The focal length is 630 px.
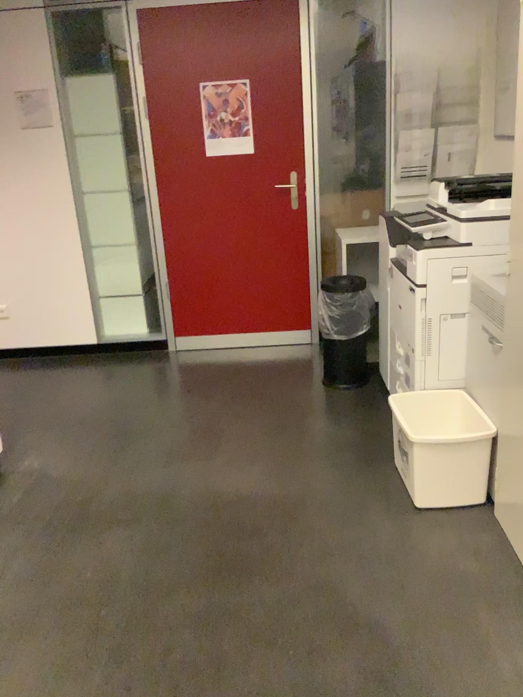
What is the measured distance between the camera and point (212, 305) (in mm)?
4231

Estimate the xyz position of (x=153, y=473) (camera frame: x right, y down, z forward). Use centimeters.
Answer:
(-47, 55, 279)

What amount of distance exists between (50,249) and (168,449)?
1841 millimetres

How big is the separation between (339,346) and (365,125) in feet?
4.78

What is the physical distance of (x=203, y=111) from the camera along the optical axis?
380 cm

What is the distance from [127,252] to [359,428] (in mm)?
2089

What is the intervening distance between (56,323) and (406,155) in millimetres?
2533

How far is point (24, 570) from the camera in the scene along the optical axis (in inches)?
87.3

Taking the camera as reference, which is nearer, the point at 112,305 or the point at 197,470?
the point at 197,470

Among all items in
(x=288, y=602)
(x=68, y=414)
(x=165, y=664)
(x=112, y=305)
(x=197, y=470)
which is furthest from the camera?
(x=112, y=305)

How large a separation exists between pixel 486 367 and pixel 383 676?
1155 millimetres

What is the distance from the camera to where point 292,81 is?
372 cm

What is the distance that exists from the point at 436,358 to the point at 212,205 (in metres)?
1.92

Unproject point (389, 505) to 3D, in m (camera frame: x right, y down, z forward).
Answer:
(0.49, 0.60, 2.43)

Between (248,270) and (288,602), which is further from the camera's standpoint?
(248,270)

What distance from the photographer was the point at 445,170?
3.78m

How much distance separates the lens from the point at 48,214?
4019 mm

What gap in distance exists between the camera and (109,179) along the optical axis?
407 centimetres

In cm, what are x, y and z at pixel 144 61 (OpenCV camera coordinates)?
(-70, -172, 373)

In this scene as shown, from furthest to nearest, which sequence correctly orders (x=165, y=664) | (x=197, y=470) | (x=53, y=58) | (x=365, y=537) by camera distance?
(x=53, y=58)
(x=197, y=470)
(x=365, y=537)
(x=165, y=664)

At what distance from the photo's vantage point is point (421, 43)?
3.63m

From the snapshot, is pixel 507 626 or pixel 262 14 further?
pixel 262 14

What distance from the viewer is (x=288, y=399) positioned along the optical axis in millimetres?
3439
